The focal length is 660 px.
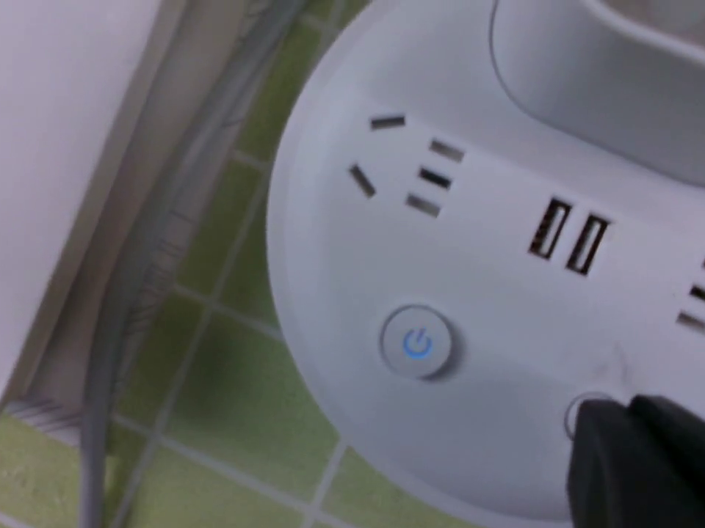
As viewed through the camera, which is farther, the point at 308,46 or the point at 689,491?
the point at 308,46

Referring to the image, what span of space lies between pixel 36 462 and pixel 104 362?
0.129 feet

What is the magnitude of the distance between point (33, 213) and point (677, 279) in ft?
0.446

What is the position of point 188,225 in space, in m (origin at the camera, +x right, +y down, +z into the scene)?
(-0.042, -0.010, 0.175)

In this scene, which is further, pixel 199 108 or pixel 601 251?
pixel 199 108

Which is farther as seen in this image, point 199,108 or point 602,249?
point 199,108

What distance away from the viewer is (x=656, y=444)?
9.0cm

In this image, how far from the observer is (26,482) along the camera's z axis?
0.603 ft

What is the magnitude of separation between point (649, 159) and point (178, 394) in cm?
12.9

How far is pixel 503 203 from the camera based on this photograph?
0.461 ft

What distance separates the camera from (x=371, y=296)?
0.144 metres

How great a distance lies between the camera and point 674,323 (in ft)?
0.457

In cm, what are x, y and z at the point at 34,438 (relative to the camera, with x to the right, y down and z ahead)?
(-8.5, 4.7, 18.3)

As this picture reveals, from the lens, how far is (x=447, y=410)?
143mm

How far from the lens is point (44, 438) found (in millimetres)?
183

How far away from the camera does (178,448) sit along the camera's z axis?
0.591ft

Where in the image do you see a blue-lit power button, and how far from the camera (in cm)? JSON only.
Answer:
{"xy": [416, 344], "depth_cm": 14.1}

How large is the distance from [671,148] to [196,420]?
132mm
